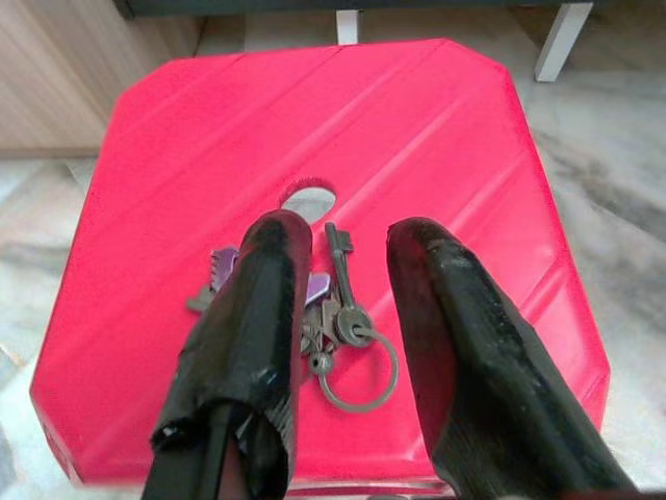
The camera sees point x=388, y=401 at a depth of 0.174 meters.
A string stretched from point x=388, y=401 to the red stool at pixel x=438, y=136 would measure 0.147 meters.
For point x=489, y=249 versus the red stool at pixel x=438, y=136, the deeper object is the red stool at pixel x=438, y=136.
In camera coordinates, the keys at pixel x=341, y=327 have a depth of 0.186 meters.
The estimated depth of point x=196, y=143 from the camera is 0.256 meters.
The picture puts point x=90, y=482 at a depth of 0.181 meters.
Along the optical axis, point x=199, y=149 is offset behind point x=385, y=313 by 0.058 meters.
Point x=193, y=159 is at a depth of 0.249 meters.
